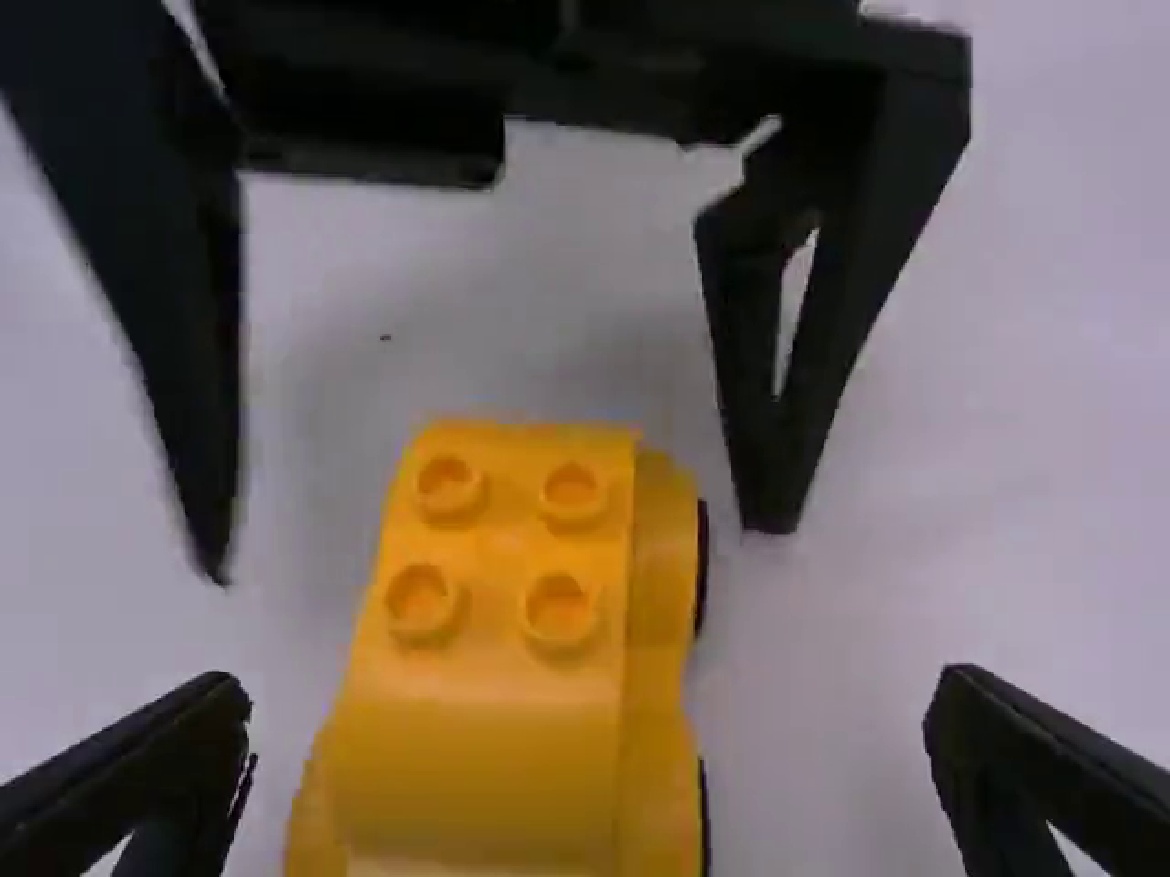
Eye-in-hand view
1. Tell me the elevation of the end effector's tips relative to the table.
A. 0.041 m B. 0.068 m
A
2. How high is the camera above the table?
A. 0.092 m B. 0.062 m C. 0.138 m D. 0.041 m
C
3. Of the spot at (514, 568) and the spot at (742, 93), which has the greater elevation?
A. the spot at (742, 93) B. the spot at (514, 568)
A
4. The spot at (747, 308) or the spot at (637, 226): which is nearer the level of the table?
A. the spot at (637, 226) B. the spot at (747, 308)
A
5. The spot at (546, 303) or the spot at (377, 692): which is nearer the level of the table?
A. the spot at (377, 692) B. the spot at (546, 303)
B
